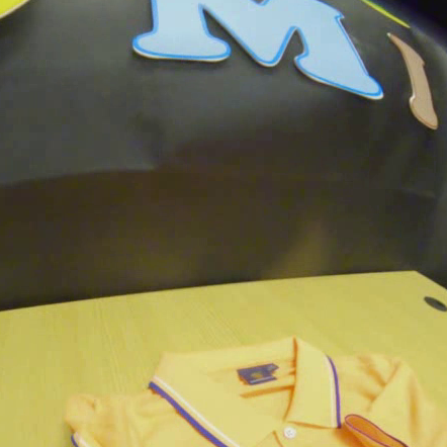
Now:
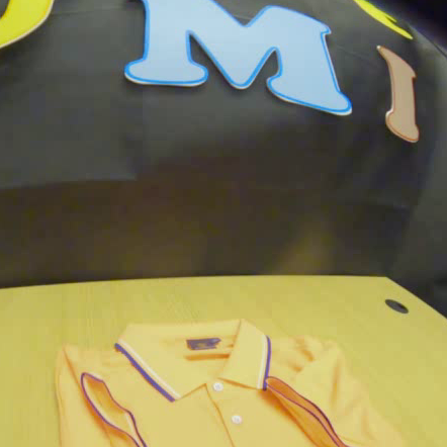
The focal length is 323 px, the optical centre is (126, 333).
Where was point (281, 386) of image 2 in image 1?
[363, 424]
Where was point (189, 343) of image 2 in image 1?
[241, 374]
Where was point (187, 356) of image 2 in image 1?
[243, 393]
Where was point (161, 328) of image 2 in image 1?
[203, 356]
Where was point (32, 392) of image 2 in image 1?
out of view
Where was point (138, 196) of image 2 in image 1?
[156, 191]
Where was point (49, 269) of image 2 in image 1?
[52, 284]
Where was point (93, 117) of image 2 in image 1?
[97, 97]
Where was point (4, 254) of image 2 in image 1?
out of view
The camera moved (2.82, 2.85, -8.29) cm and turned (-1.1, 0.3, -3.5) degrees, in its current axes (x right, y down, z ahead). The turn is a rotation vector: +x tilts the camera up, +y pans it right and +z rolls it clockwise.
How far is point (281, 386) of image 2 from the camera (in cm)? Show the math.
Same point in image 1: (363, 424)
Lens distortion: too large to triangulate
Depth by eye ≈ 26.7 cm
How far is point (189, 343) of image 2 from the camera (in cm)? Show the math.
Same point in image 1: (241, 374)
Lens distortion: too large to triangulate
Depth by eye ≈ 34.7 cm
